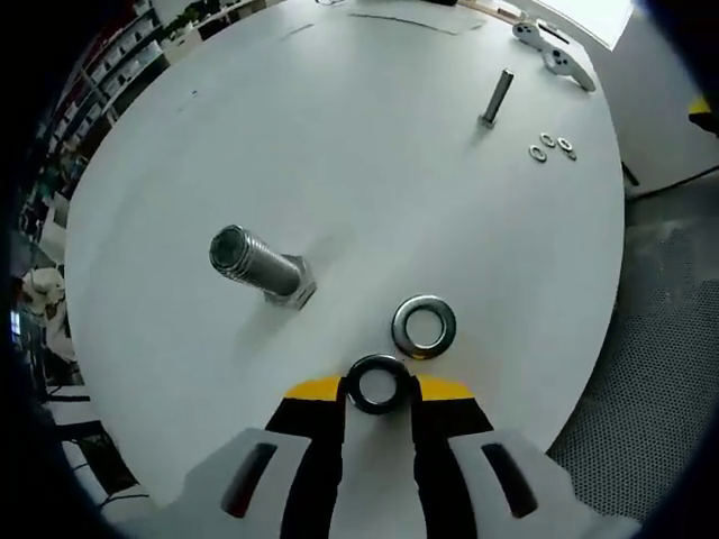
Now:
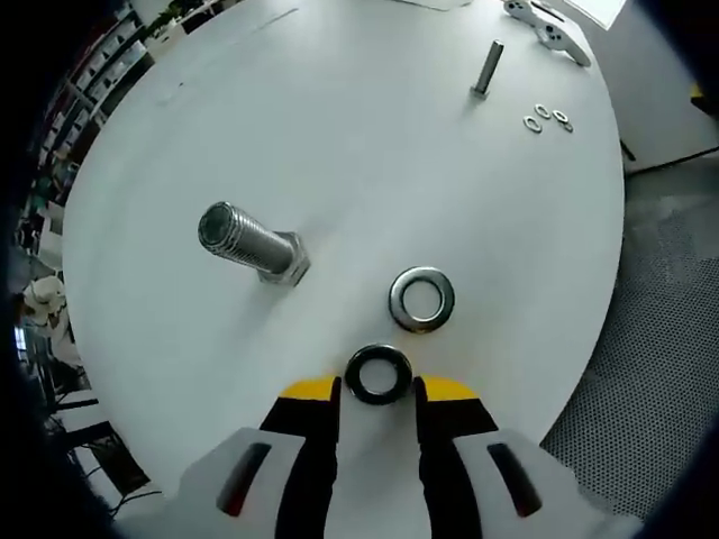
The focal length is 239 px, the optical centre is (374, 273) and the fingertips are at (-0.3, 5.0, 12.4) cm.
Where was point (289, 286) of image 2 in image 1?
[294, 309]
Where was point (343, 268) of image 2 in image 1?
[348, 294]
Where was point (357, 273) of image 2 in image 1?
[362, 299]
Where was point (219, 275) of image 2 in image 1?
[225, 292]
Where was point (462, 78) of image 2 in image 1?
[470, 105]
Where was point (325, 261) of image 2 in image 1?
[330, 285]
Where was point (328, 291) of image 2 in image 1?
[333, 315]
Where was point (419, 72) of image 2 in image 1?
[429, 98]
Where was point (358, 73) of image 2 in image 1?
[370, 97]
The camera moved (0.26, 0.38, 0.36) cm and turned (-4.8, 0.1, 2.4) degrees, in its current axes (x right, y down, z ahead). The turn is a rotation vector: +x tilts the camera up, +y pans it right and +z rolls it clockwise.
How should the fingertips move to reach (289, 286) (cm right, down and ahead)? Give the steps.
In image 1: (294, 309)
Lens distortion: small
Without the rotation = (294, 309) rotated by (4.8, -0.1, -2.4) degrees = (295, 292)
Disparity in x = 295 - 289 = 6 px, too small to triangulate
Estimated depth ~ 13.2 cm
Right of the camera ~ -4.9 cm
Down from the camera ~ 0.8 cm
From the fingertips = (right, down, depth) - fingertips = (-4.9, 0.8, 13.2) - (-0.3, 5.0, 12.4) = (-4.6, -4.2, 0.8) cm
Between the fingers? no
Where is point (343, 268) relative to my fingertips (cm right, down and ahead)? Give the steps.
In image 1: (348, 294)
Lens distortion: small
Without the rotation = (348, 294) rotated by (4.8, -0.1, -2.4) degrees = (348, 275)
Disparity in y = 275 - 268 = 7 px, too small to triangulate
Estimated depth ~ 13.3 cm
Right of the camera = (x - centre x) * depth / focal length = (343 - 374) * 13.3 / 239 = -1.7 cm
Down from the camera = (y - centre y) * depth / focal length = (268 - 273) * 13.3 / 239 = -0.3 cm
From the fingertips = (right, down, depth) - fingertips = (-1.7, -0.3, 13.3) - (-0.3, 5.0, 12.4) = (-1.4, -5.3, 0.9) cm
Between the fingers? no
